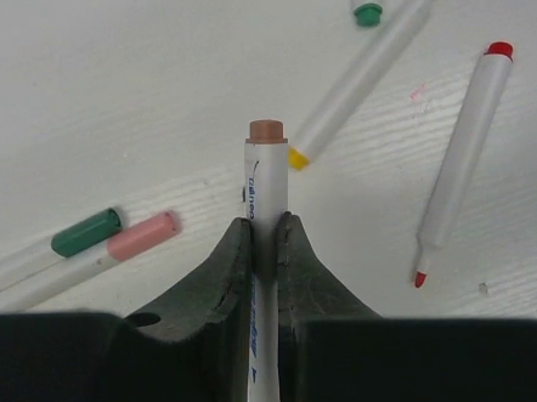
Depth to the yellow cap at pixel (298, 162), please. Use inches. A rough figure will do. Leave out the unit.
8
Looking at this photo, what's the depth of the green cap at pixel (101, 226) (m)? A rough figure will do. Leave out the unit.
0.22
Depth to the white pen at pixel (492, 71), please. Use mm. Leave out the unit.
210
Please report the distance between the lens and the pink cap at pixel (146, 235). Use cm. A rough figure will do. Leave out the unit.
22
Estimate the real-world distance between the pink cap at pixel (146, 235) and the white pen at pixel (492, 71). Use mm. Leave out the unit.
171
